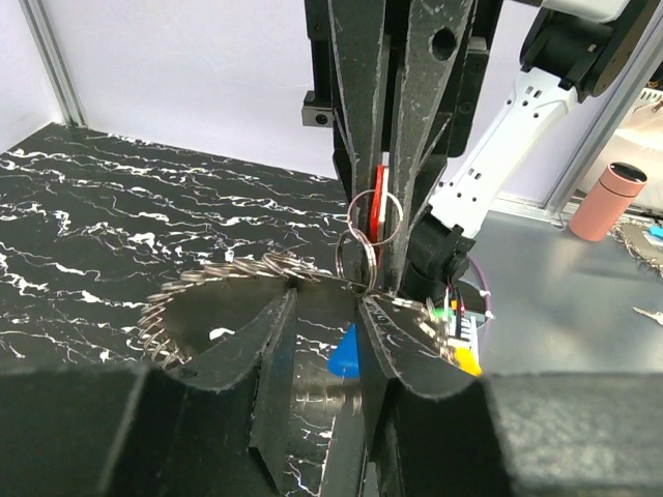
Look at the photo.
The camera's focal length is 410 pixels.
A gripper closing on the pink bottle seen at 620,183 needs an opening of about 6 centimetres.
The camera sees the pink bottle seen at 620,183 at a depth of 66 centimetres.
